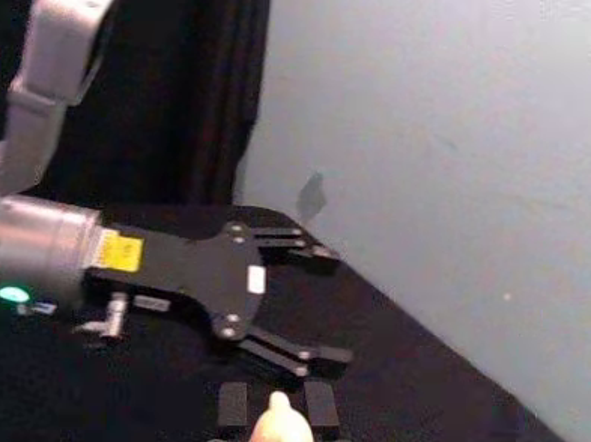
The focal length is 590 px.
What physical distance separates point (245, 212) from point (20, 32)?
1.351 feet

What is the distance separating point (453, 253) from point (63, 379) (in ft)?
1.24

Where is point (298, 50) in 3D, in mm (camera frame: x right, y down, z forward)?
(3, -244, 844)

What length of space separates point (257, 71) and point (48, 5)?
29.11 inches

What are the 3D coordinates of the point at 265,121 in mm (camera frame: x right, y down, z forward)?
(-49, -158, 936)

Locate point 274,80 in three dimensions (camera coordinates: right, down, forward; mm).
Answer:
(-33, -215, 904)

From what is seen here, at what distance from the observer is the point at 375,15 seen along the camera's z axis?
69.2 cm

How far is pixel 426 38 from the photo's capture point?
0.62m

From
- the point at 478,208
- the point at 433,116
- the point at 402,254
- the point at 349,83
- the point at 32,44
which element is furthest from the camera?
the point at 349,83

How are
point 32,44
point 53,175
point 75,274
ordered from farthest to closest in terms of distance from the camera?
1. point 53,175
2. point 75,274
3. point 32,44

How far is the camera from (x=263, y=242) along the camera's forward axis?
0.37m

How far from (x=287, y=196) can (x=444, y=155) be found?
317 millimetres

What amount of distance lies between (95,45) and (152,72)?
0.72m

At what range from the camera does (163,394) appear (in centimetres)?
44.7

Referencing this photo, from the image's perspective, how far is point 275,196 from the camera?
35.80 inches

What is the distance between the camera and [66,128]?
0.89 m

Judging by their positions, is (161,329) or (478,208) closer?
(161,329)

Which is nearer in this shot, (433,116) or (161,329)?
(161,329)

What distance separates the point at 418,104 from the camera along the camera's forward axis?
636 millimetres

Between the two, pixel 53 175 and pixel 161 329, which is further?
pixel 53 175

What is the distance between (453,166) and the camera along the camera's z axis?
595 mm

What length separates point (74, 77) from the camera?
0.23 m

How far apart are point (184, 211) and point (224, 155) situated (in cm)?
18.9
